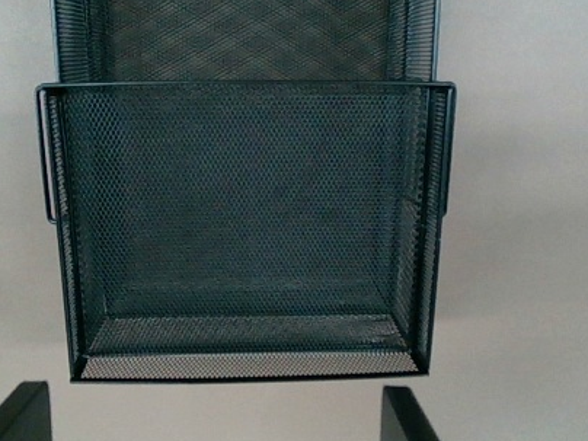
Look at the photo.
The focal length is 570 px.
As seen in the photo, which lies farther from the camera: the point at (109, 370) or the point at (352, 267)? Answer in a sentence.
Given the point at (109, 370) and the point at (352, 267), the farther one from the lens is the point at (352, 267).

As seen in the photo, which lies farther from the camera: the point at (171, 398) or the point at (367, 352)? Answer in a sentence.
Given the point at (171, 398) and the point at (367, 352), the farther one from the lens is the point at (171, 398).

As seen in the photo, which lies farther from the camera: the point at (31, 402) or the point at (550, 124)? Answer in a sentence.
Given the point at (31, 402) and the point at (550, 124), the farther one from the lens is the point at (550, 124).

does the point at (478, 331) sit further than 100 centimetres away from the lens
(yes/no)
no

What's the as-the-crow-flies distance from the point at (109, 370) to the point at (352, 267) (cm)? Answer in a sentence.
Between the point at (109, 370) and the point at (352, 267), the distance is 23.7 centimetres.

